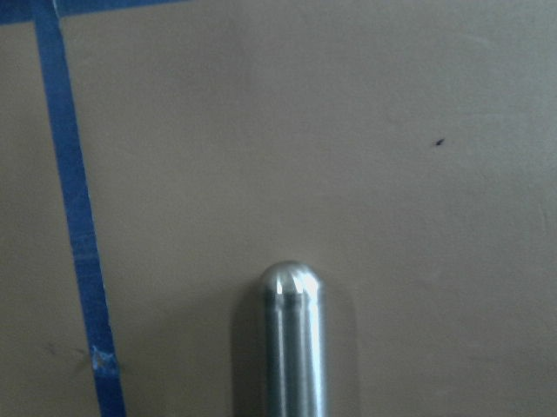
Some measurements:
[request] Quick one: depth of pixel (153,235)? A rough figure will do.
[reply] 15 cm.
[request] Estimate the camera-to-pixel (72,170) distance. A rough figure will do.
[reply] 15 cm.
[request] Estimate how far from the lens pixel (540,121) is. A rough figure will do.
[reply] 15 cm.
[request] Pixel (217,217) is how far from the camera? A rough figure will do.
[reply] 15 cm.
